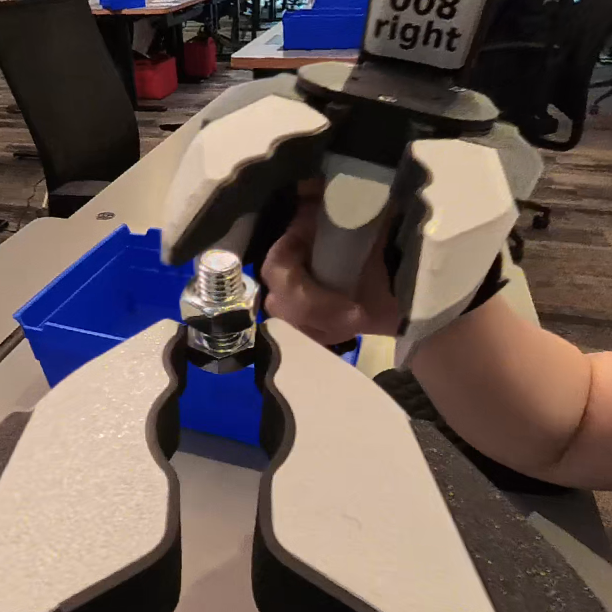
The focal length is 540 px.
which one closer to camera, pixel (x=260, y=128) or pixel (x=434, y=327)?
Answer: pixel (x=434, y=327)
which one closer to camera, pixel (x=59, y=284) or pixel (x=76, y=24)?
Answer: pixel (x=59, y=284)
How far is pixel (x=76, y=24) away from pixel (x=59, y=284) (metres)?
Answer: 1.275
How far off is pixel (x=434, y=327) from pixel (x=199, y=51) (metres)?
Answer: 5.574
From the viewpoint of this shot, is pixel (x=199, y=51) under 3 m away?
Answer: no
